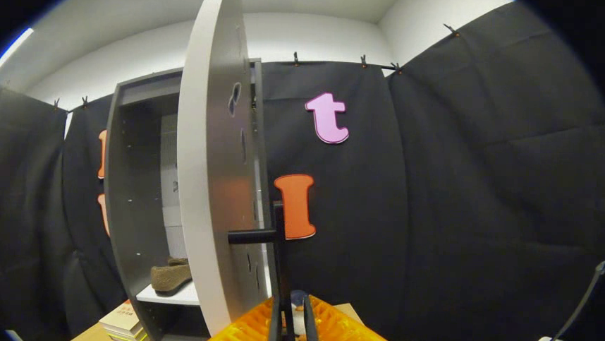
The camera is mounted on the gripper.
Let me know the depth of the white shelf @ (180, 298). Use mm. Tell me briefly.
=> Seen from the camera, the white shelf @ (180, 298) lies at a depth of 383 millimetres.
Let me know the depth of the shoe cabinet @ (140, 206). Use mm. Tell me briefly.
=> Seen from the camera, the shoe cabinet @ (140, 206) lies at a depth of 515 millimetres.
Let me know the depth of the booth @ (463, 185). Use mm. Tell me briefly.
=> Seen from the camera, the booth @ (463, 185) lies at a depth of 741 millimetres.
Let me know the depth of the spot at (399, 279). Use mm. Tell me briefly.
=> Seen from the camera, the spot at (399, 279) lies at a depth of 911 millimetres.
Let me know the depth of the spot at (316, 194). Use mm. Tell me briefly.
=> Seen from the camera, the spot at (316, 194) lies at a depth of 990 millimetres.
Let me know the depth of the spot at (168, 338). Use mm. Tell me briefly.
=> Seen from the camera, the spot at (168, 338) lies at a depth of 393 millimetres.
